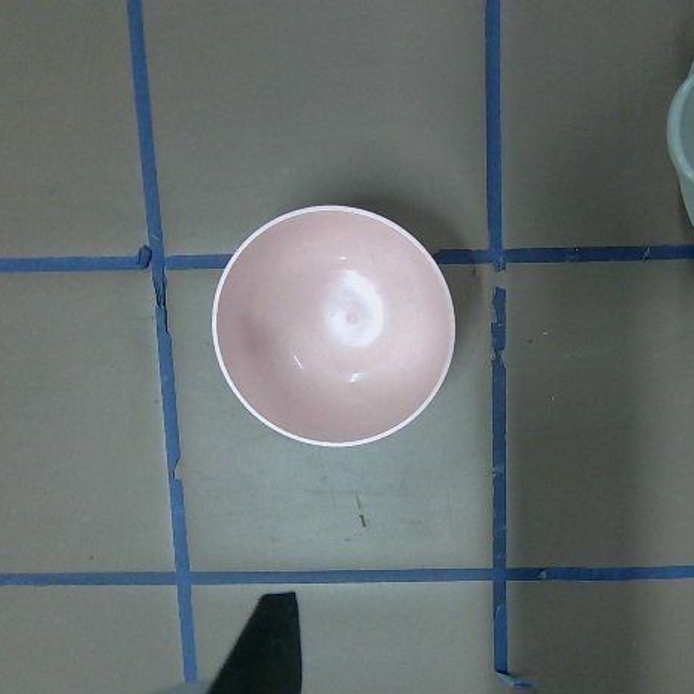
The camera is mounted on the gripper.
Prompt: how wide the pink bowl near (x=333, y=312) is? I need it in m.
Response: about 0.148 m

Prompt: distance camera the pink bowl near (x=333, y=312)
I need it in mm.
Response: about 483 mm

